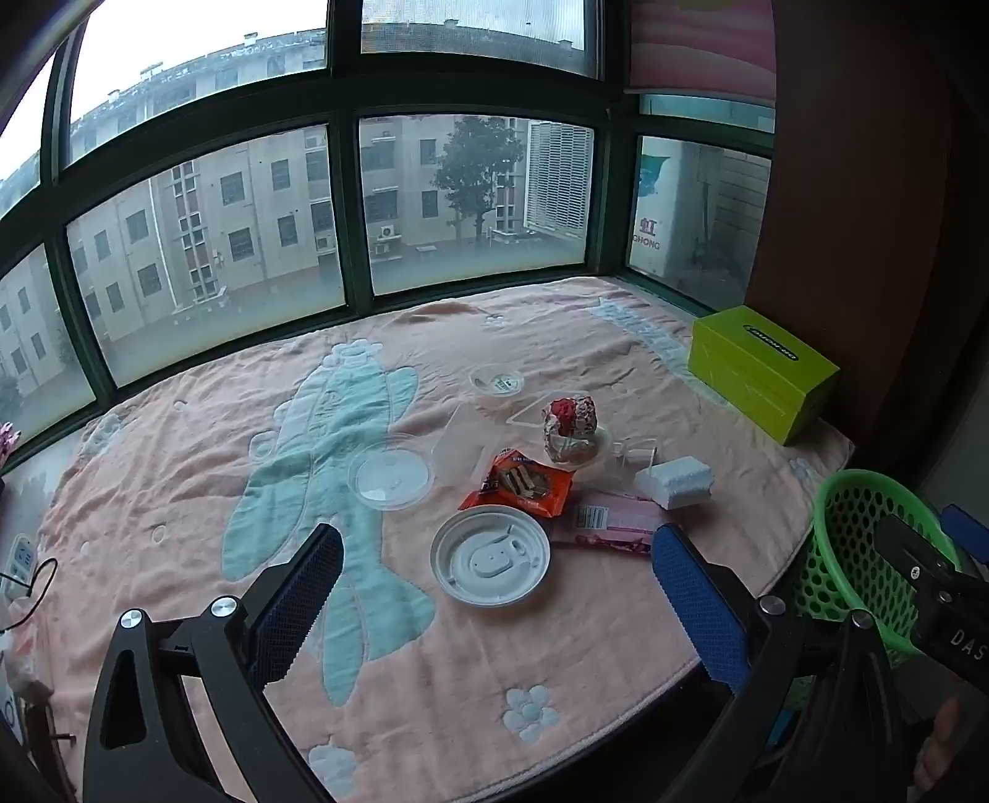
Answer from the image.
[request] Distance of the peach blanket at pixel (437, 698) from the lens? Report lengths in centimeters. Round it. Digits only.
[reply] 21
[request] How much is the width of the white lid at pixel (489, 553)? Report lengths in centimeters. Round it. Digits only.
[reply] 10
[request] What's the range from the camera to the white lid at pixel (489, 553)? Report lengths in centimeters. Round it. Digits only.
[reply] 30
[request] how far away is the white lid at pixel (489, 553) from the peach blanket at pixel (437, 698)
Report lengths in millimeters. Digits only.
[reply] 128
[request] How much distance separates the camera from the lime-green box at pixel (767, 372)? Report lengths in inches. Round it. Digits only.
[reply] 15
